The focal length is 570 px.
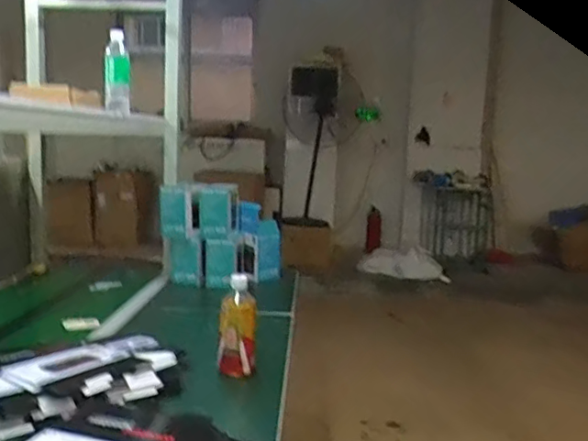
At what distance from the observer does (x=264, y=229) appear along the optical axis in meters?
1.89

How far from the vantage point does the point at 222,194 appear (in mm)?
1755

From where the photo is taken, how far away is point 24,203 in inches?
78.61

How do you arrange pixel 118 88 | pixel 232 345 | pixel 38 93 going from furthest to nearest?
pixel 38 93 > pixel 118 88 > pixel 232 345

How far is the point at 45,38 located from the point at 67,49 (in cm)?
8.1

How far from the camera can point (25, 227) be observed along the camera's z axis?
79.86 inches

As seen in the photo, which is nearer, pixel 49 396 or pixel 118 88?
pixel 49 396

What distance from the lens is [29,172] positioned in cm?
198.5

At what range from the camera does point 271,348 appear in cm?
115.0

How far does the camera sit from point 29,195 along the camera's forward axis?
79.08 inches

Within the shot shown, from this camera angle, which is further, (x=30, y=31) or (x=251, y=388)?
(x=30, y=31)

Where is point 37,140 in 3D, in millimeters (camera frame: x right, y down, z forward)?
(-885, -275, 1954)

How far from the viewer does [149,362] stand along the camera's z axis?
3.497 feet

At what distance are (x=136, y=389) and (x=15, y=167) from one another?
4.237 feet

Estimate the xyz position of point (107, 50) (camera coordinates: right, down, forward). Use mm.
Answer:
(-553, -503, 1682)

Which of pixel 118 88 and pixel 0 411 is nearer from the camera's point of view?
pixel 0 411

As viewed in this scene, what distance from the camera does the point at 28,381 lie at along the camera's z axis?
3.089 feet

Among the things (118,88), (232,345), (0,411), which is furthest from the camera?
(118,88)

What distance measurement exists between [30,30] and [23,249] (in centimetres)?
78.1

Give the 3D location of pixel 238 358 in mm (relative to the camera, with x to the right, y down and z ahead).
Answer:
(-107, 267, 1101)

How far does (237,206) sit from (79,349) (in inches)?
33.56

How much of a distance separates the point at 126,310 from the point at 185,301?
0.18m

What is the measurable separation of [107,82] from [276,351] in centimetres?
99.4
